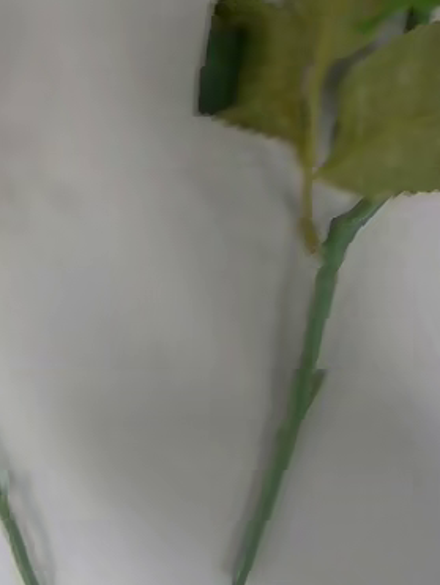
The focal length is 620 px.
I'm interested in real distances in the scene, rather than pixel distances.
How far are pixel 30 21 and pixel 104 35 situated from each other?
1.9cm

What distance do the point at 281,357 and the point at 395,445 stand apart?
0.046m

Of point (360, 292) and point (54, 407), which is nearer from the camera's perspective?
point (360, 292)

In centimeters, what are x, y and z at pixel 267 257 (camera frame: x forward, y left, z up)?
(16.9, -1.3, 0.9)

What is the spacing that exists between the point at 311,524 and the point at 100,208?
13.7cm

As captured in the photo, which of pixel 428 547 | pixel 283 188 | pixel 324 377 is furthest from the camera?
pixel 428 547

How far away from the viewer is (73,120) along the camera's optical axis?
159 millimetres

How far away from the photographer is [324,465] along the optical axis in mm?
209

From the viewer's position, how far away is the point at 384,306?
16.9 cm

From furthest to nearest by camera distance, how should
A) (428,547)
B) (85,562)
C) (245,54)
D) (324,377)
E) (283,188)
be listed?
(85,562) > (428,547) > (324,377) > (283,188) > (245,54)

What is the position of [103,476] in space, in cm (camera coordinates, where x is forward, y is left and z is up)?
(24.1, 4.5, -7.2)

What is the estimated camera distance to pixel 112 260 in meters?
0.181

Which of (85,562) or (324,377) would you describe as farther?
(85,562)

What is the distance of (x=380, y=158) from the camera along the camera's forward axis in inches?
5.00

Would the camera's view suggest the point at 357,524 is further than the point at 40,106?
Yes

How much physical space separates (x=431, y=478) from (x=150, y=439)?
0.093 metres

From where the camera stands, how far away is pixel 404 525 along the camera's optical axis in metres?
0.216

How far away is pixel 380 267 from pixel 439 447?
66 millimetres

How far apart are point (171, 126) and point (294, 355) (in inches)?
2.98

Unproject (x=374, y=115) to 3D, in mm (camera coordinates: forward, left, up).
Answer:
(122, -30, 35)

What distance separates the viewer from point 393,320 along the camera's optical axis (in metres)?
0.171

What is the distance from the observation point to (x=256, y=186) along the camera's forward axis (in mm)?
158

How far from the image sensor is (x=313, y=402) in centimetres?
19.4
